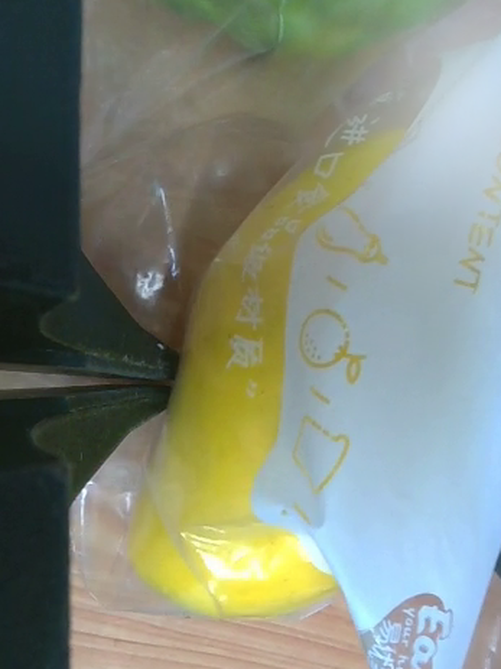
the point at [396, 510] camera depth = 3.3in.
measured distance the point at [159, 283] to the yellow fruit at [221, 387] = 2.1in.
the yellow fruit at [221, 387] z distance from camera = 3.9in.
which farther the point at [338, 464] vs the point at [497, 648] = The point at [497, 648].
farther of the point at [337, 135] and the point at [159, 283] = The point at [159, 283].
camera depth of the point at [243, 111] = 5.7in.
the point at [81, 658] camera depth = 6.3in.
